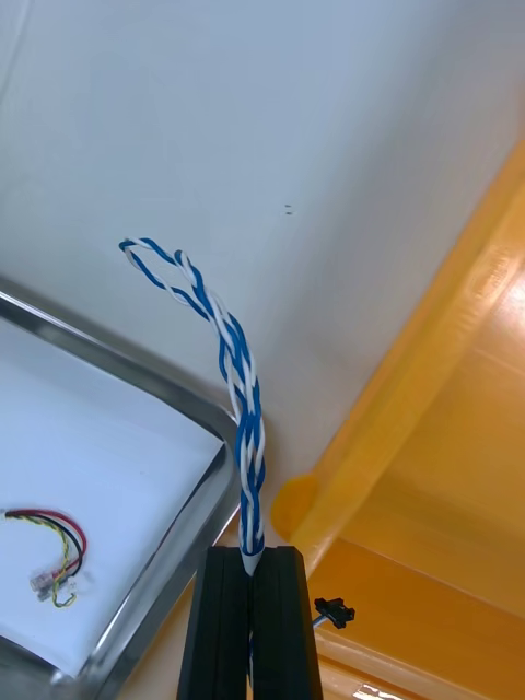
Question: I need to know: is point (82, 696) nearer the camera than point (290, 11) is?
Options: Yes | No
Answer: No

Question: Which of point (441, 457) or point (481, 307) is the shorter distance from the camera?
Options: point (441, 457) | point (481, 307)
Answer: point (481, 307)

Question: How do point (264, 130) and point (22, 546) compare, which is closer to the camera?
Options: point (264, 130) | point (22, 546)
Answer: point (264, 130)

Question: What's the camera's distance to point (359, 660)?
Options: 19.8 centimetres | 42.6 centimetres | 91.8 centimetres
Answer: 19.8 centimetres

